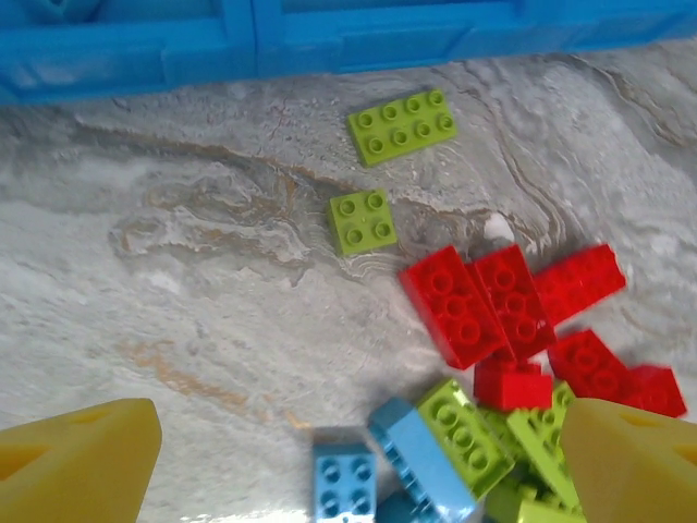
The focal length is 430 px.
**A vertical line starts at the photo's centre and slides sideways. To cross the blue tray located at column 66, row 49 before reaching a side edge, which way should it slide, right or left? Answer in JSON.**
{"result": "left"}

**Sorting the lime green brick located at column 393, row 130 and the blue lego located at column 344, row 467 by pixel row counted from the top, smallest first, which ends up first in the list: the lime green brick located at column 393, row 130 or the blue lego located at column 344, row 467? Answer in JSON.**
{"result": "the lime green brick"}

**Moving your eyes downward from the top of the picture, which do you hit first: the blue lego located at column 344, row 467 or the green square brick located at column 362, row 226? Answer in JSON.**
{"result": "the green square brick"}

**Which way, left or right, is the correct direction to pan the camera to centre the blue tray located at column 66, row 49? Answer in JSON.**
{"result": "left"}

